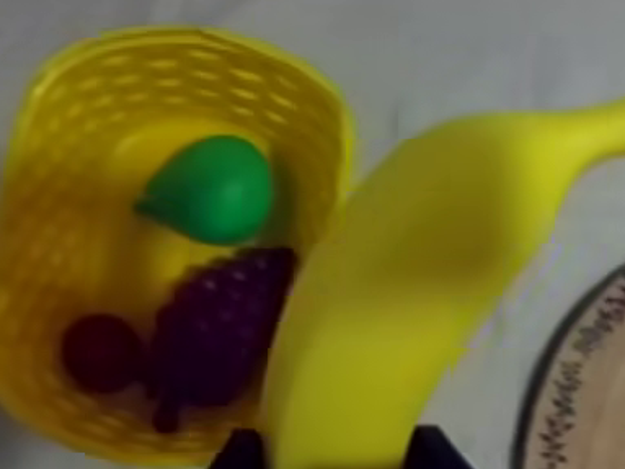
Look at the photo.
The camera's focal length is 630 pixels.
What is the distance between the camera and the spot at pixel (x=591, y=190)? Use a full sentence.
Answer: The image puts the spot at pixel (x=591, y=190) at a depth of 46.3 centimeters.
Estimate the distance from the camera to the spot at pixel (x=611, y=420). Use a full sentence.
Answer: Measured from the camera, the spot at pixel (x=611, y=420) is 43.6 centimeters away.
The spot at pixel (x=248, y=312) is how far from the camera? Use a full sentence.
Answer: Looking through the camera, the spot at pixel (x=248, y=312) is about 36.7 centimeters away.
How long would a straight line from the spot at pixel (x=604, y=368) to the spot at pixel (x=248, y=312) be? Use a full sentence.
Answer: A string stretched from the spot at pixel (x=604, y=368) to the spot at pixel (x=248, y=312) would measure 27.7 centimeters.
